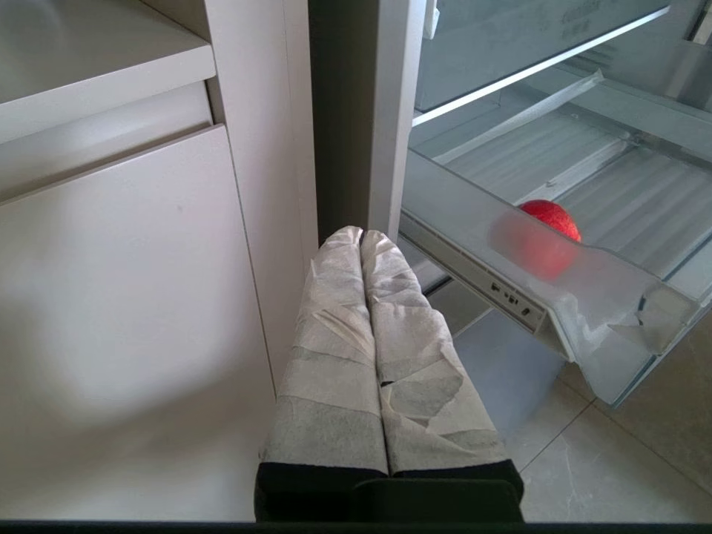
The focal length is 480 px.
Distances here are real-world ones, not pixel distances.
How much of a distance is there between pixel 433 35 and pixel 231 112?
0.623 feet

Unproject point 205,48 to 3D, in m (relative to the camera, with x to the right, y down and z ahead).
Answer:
(-0.084, -0.120, 0.265)

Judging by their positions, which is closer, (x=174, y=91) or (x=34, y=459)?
(x=174, y=91)

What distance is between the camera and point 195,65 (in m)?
0.267

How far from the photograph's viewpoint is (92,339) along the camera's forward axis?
1.067ft

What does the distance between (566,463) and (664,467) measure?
0.780 feet

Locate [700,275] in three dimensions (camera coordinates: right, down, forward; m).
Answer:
(0.223, 0.006, 0.338)

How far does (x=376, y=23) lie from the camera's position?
0.312m

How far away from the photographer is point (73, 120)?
0.796 ft

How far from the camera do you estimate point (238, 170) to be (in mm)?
327

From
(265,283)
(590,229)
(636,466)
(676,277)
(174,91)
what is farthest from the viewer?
(636,466)

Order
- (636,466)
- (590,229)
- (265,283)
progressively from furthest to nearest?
(636,466) → (590,229) → (265,283)

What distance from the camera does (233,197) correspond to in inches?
13.30

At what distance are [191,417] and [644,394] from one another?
52.50 inches

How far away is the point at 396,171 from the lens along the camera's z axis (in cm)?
42.1

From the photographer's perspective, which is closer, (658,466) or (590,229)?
(590,229)

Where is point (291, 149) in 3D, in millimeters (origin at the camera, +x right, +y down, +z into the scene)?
(-48, -84, 351)

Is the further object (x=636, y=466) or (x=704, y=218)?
(x=636, y=466)

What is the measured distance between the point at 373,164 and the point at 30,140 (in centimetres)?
23.7

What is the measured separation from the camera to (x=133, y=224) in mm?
295

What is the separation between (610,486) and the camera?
1.209 meters

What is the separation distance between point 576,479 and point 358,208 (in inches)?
43.16

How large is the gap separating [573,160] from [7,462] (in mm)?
701
